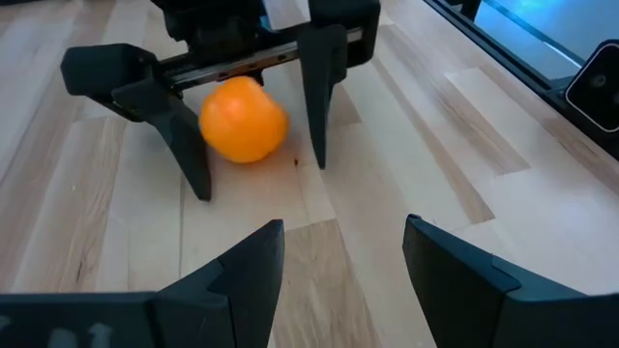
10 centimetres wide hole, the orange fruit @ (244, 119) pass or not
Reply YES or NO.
YES

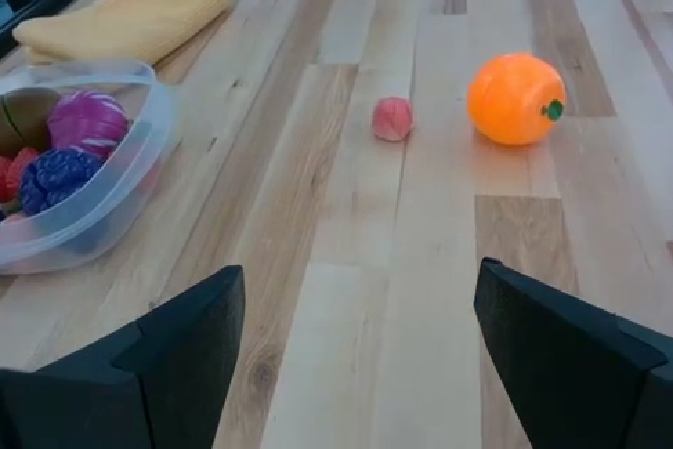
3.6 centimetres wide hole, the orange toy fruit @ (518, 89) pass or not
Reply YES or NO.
NO

